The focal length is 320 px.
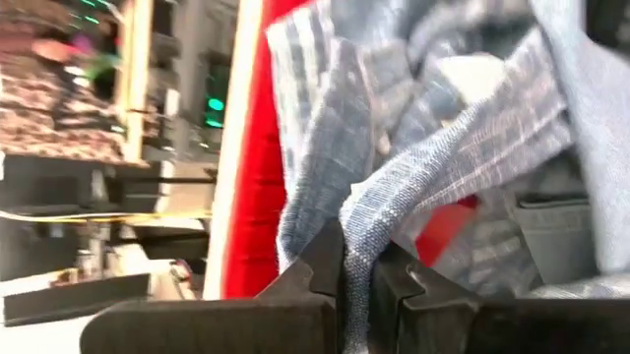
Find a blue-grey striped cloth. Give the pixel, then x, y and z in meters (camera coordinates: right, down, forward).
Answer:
(432, 156), at (0.034, -0.007, 0.093)

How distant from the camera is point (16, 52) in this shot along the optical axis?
211.9cm

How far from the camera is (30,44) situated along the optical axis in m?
2.144

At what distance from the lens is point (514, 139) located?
0.370 ft

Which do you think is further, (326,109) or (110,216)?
(110,216)

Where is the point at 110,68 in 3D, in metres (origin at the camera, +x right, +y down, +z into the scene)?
(-1.482, -0.801, 2.259)

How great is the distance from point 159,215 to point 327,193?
2.574 m

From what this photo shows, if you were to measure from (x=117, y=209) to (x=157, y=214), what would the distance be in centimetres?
32.0

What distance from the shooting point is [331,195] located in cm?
12.4

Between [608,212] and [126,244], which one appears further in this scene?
[126,244]

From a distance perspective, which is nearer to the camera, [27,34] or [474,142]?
[474,142]

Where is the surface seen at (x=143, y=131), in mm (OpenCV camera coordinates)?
(-1128, -316, 2048)

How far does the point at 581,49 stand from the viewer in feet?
0.381

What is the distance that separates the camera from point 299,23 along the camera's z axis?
159mm

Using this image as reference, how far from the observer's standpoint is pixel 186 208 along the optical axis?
248.5 cm

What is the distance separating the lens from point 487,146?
0.109 metres

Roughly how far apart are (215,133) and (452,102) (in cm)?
224.3

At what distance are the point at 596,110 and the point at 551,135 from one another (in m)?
0.016
